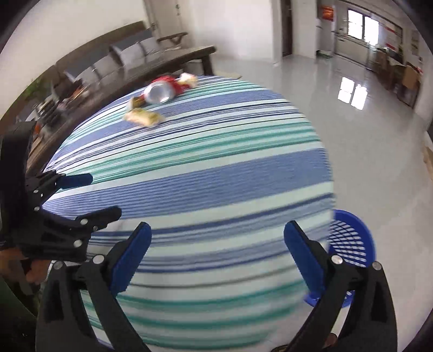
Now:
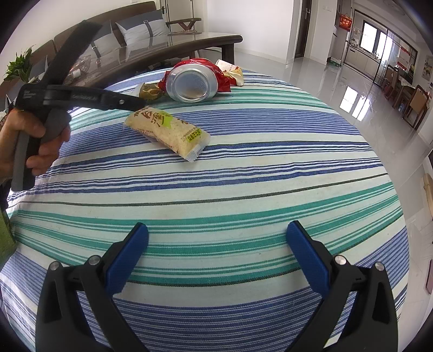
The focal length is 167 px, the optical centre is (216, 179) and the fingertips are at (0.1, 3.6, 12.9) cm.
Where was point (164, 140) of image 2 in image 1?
[141, 122]
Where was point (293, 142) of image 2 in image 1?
[213, 111]
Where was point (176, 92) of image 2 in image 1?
[151, 99]
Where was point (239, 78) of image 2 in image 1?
[194, 83]
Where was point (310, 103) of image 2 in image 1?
[242, 87]
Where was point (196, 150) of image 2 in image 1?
[155, 123]
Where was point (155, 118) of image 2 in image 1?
[137, 112]
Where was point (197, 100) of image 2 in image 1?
[163, 101]
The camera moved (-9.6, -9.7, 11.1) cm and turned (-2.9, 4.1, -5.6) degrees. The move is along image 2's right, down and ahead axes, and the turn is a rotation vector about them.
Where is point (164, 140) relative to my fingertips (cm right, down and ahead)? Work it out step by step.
In image 1: (141, 122)
Lens distortion: too large to triangulate
Estimated depth ≈ 14.3 cm
Right of the camera ≈ -4.7 cm
Down from the camera ≈ -3.5 cm
From the fingertips = (right, down, depth) - fingertips = (-4.7, -3.5, 14.3) - (0.1, 3.6, 12.9) = (-4.8, -7.1, 1.4) cm
Between the fingers? no
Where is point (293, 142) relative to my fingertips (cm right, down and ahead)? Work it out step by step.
In image 1: (213, 111)
Lens distortion: too large to triangulate
Estimated depth ≈ 16.2 cm
Right of the camera ≈ 8.3 cm
Down from the camera ≈ -4.0 cm
From the fingertips = (right, down, depth) - fingertips = (8.3, -4.0, 16.2) - (0.1, 3.6, 12.9) = (8.2, -7.6, 3.3) cm
Between the fingers? no
